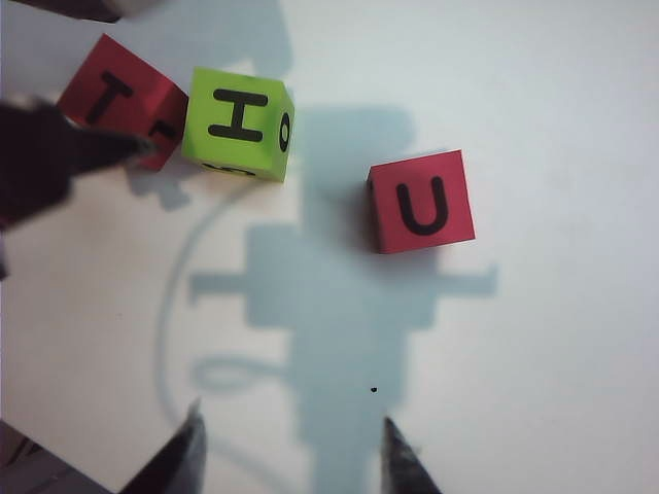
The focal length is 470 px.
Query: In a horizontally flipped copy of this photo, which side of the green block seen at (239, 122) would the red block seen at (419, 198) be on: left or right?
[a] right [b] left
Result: b
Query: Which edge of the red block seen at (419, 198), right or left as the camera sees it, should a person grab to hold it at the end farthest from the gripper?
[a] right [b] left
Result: a
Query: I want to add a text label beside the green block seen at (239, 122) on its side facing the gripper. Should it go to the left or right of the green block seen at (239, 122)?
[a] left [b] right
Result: b
